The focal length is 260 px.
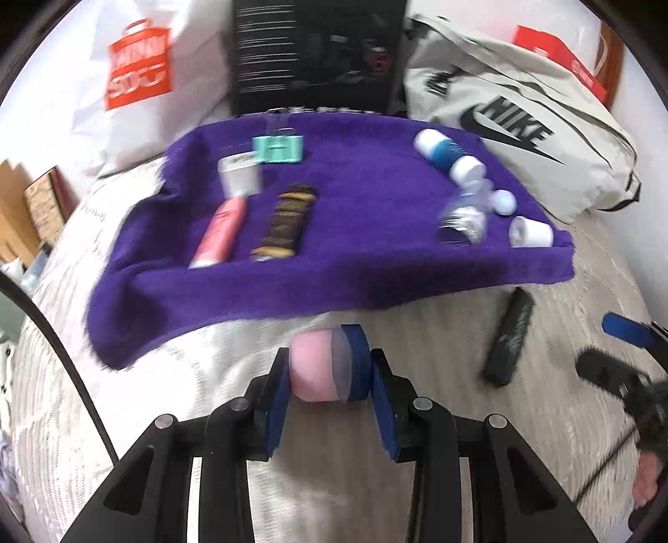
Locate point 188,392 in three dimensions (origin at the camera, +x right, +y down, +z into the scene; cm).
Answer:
(-7.7, 5.5, 11.5)

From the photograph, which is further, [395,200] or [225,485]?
[395,200]

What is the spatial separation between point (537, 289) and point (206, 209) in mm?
283

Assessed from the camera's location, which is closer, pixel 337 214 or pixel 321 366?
pixel 321 366

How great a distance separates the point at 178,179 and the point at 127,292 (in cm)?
10.6

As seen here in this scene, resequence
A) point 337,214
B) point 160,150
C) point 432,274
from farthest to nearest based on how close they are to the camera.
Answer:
1. point 160,150
2. point 337,214
3. point 432,274

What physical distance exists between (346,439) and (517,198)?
25.4 centimetres

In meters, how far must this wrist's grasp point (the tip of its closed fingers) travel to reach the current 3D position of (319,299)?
0.031

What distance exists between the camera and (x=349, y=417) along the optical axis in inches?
4.55

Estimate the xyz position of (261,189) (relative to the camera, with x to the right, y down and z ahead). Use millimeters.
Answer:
(-58, -84, 197)

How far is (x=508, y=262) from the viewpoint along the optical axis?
0.138 meters

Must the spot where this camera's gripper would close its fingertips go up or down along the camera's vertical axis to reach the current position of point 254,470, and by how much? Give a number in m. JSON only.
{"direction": "down", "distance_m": 0.052}

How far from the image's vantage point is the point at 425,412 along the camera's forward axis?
0.071 meters

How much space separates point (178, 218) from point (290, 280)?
0.376 ft

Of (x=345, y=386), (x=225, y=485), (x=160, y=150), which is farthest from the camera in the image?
(x=160, y=150)

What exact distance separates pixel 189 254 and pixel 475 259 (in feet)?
0.603

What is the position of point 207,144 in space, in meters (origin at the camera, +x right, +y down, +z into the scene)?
(-0.129, -0.152, 0.215)

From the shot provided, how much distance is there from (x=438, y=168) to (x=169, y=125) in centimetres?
31.0

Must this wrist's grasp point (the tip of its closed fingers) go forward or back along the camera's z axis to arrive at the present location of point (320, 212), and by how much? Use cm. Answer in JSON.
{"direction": "forward", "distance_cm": 5.3}

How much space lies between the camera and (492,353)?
0.410 ft

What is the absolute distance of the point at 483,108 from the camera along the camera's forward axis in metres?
0.213

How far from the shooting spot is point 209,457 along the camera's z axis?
0.052 meters

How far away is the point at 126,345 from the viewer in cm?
11.7

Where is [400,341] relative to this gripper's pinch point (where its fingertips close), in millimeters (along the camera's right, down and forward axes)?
(40, -6, 8)

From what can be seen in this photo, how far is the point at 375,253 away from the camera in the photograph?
12.4cm

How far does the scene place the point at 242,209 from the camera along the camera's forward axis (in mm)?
175

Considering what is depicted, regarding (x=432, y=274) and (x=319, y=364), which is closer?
(x=319, y=364)
